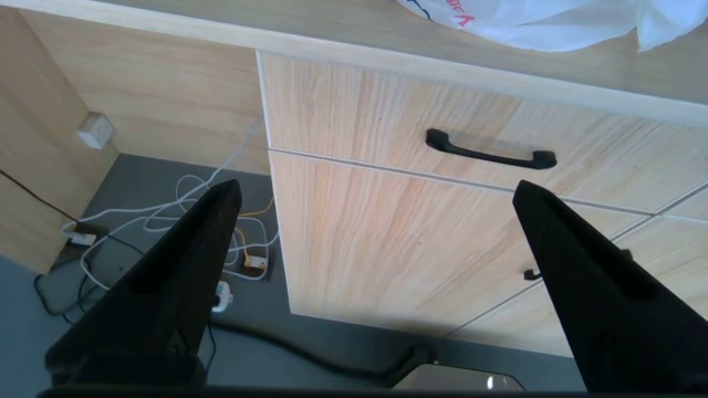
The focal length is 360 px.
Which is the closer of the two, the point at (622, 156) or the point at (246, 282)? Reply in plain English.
Of the point at (622, 156) and the point at (246, 282), the one in front from the camera's view is the point at (622, 156).
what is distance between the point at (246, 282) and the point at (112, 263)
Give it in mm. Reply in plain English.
In the real scene, the point at (246, 282) and the point at (112, 263) are separated by 372 mm, point to point.
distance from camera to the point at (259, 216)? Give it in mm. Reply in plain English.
The point at (259, 216) appears at a camera distance of 1146 mm.
